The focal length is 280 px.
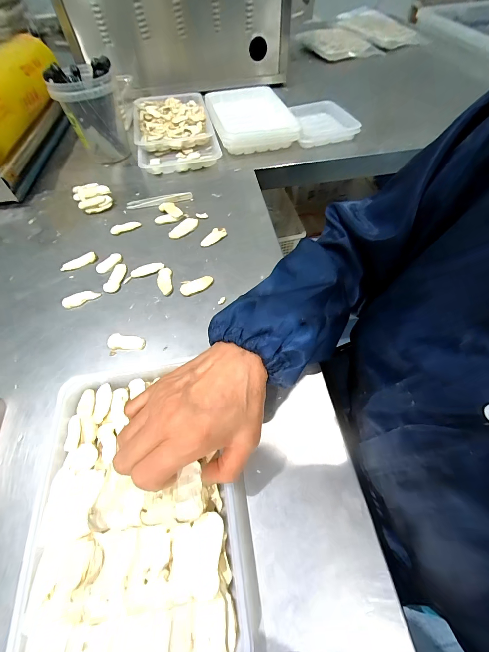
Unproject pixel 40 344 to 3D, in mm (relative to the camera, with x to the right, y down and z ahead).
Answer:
(-248, 23, 340)

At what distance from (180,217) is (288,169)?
265mm

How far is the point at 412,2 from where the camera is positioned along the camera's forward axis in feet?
5.453

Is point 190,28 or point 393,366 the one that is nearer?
point 393,366

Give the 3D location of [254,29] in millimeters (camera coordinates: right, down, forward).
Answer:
(25, -763, 720)

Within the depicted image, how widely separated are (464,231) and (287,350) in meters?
0.143

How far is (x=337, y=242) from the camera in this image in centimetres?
29.3

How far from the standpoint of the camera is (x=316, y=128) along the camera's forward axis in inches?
24.48

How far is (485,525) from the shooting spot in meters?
0.155

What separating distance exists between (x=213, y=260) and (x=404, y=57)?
1111mm

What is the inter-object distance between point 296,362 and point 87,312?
28.3 cm

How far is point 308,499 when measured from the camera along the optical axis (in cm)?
24.7

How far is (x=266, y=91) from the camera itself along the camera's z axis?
2.177 feet

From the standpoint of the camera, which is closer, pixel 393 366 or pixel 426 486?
pixel 426 486

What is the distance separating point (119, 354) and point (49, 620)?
0.712 feet

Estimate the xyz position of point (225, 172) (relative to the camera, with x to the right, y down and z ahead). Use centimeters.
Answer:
(-3.7, -29.8, 54.6)

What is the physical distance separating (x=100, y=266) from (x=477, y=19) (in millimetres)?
1629

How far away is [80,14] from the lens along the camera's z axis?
0.622 meters

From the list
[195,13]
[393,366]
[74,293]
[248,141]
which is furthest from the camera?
[195,13]

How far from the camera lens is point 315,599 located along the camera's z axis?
21.1 cm

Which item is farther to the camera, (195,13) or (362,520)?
(195,13)

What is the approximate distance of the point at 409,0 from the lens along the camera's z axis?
5.387ft

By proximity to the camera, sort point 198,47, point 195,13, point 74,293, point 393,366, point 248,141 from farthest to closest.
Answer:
point 198,47, point 195,13, point 248,141, point 74,293, point 393,366
